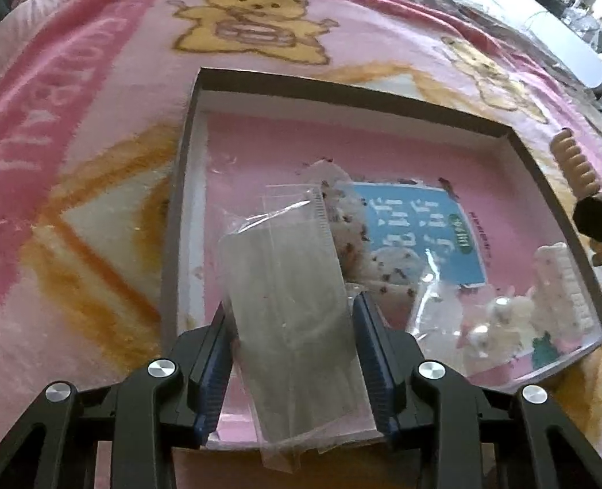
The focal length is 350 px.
Which is the closer of the two, point (121, 199) or point (258, 287)? Reply in plain English.
Looks like point (258, 287).
Check: point (325, 23) nearer than 0.2 meters to camera? Reply YES or NO.
NO
What distance separates point (489, 472) from the camera? Reply in plain English.
Its depth is about 0.144 meters.
What's the depth of point (172, 59) in this frame? Reply in plain English.
That's 0.271 meters.
What's the distance from my viewpoint to point (443, 211)? Reply in plain English.
Its depth is about 0.248 meters.
Depth reading at point (171, 81)? Reply in plain English.
0.254 meters.
Roughly how far is point (172, 59) from point (443, 211) in the actual scene? Reply in plain English.
Around 0.264 meters, point to point.
